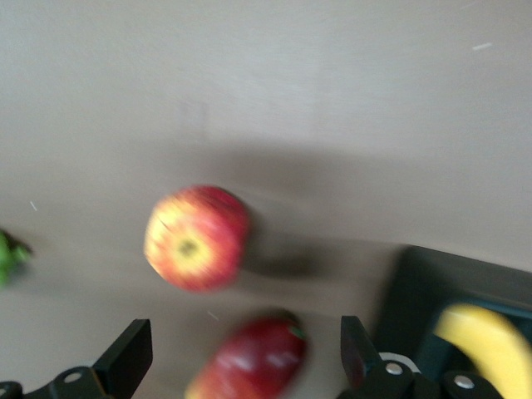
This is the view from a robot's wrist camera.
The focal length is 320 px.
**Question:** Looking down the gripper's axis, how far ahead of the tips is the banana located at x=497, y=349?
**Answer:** about 7.2 cm

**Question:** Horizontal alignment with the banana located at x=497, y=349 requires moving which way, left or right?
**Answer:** right

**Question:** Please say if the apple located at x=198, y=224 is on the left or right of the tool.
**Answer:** left

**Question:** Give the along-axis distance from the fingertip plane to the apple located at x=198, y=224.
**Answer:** about 5.0 cm

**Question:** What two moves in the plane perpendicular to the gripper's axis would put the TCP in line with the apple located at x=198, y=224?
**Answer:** left: 3.6 cm, up: 4.4 cm

